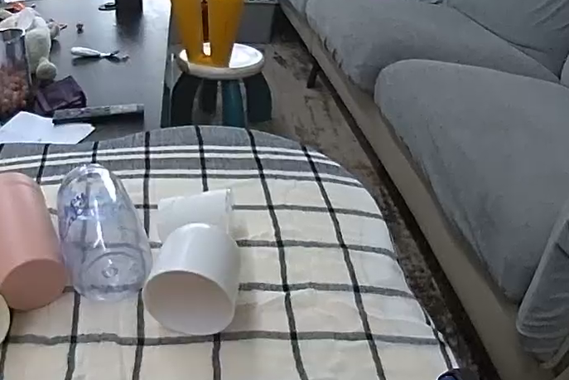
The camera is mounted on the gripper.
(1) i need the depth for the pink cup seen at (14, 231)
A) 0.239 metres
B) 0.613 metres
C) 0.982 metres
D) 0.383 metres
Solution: D
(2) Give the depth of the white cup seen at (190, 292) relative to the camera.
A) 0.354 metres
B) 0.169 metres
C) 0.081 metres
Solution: A
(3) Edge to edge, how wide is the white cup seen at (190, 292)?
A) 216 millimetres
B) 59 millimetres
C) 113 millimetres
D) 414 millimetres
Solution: B
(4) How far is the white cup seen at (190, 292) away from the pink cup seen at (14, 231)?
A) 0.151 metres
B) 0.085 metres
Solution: A
